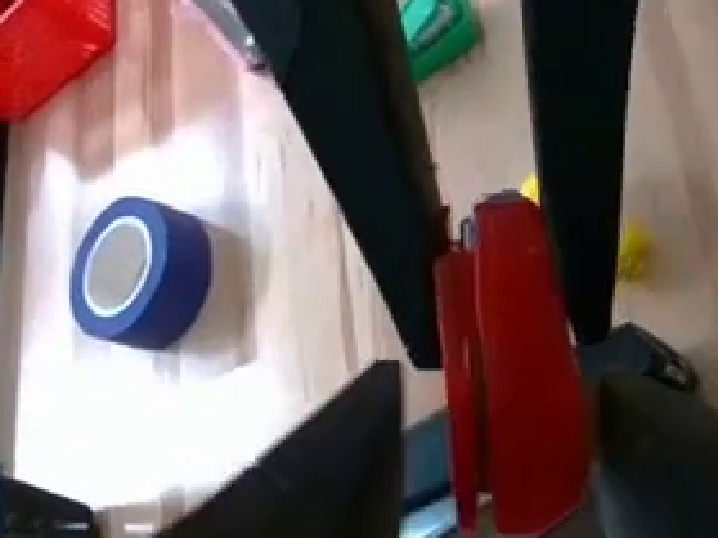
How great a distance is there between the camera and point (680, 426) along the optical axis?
8.2cm

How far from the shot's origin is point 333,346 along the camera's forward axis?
0.298m

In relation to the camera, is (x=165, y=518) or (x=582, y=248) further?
(x=165, y=518)

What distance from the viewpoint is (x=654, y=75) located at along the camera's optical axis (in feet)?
0.802

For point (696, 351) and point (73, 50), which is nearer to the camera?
point (696, 351)

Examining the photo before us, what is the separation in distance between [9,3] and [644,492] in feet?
1.770

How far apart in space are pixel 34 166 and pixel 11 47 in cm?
6.7

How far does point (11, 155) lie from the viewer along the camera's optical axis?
49.2 centimetres

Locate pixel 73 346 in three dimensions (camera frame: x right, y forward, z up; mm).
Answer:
(-132, 400, -36)

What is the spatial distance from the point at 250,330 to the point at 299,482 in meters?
0.257

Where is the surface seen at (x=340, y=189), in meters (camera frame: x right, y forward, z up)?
(-0.002, 0.093, 0.009)

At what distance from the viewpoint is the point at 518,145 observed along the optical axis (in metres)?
0.270

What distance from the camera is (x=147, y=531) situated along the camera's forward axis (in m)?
0.333

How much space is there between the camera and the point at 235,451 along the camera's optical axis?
31.5 centimetres

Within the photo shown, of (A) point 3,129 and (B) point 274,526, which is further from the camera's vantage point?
(A) point 3,129

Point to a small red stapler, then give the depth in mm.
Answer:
[513, 382], 89 mm

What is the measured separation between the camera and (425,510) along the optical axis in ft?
0.745

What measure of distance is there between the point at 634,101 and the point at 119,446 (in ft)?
0.816
